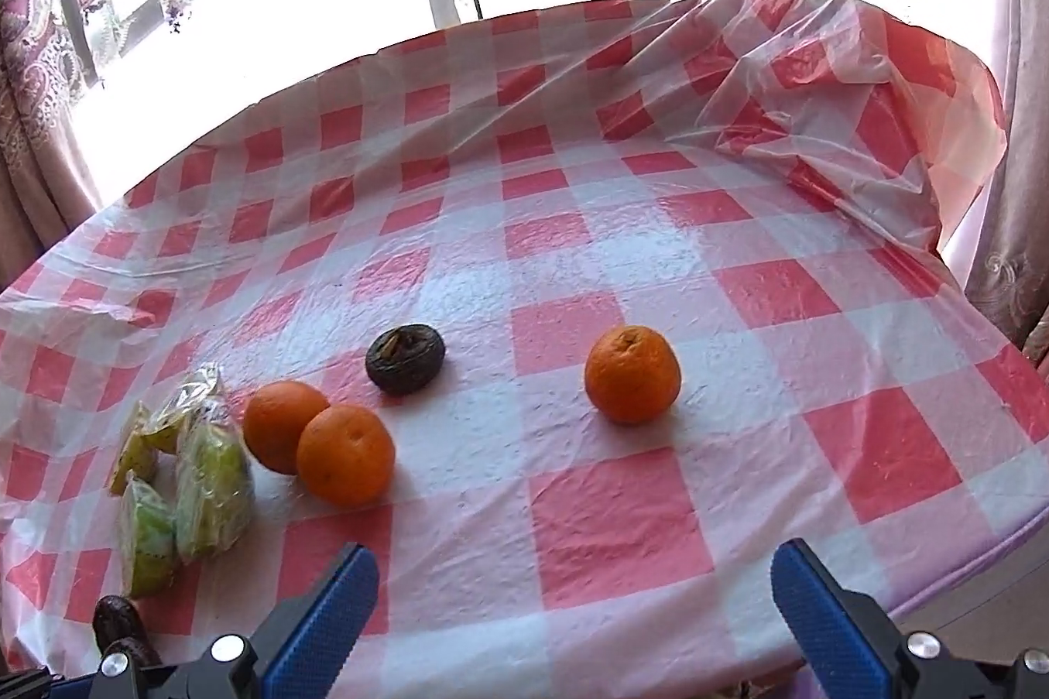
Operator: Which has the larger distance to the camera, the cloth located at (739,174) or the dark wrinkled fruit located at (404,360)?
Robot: The cloth.
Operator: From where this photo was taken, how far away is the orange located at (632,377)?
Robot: 17.2 centimetres.
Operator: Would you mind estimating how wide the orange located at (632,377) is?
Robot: 3.6 centimetres.
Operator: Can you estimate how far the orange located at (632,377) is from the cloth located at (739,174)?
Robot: 28.4 centimetres.
